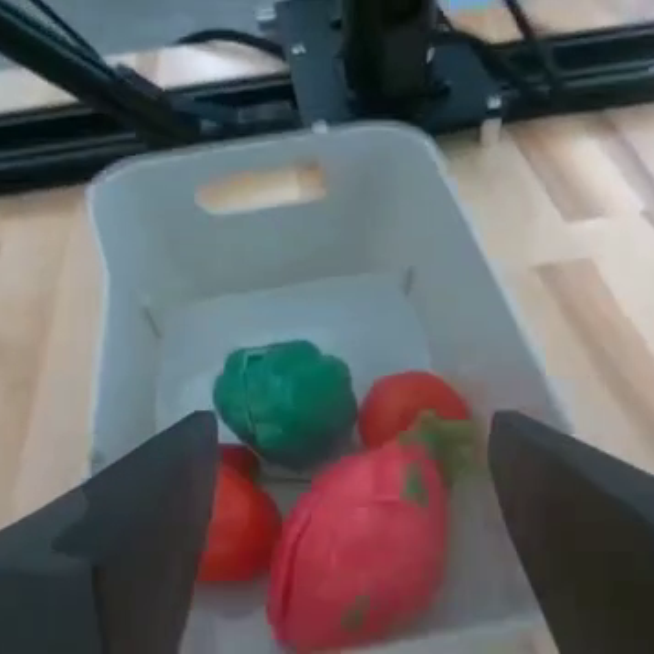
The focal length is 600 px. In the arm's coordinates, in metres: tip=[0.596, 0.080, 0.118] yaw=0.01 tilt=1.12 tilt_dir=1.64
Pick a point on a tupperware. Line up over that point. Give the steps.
Tupperware: at (275, 187)
Spot straight below the gripper: (378, 577)
Error right in the picture ≈ -0.046 m
Error up in the picture ≈ 0.249 m
Picture right, in the arm's axes = (cos(yaw), sin(yaw)) = (cos(0.01), sin(0.01)) = (1.000, 0.010)
Picture up, in the arm's axes = (-sin(yaw), cos(yaw)) = (-0.010, 1.000)
Move = error right · picture right + error up · picture up = -0.046 · (1.000, 0.010) + 0.249 · (-0.010, 1.000) = (-0.048, 0.249) m
Target = tip + move = (0.596, 0.080) + (-0.048, 0.249) = (0.548, 0.329) m
Length of the move = √((-0.048)² + 0.249²) = 0.254 m
Lined up before the move (within 0.02 m)? 0.254 ≥ 0.02, so no
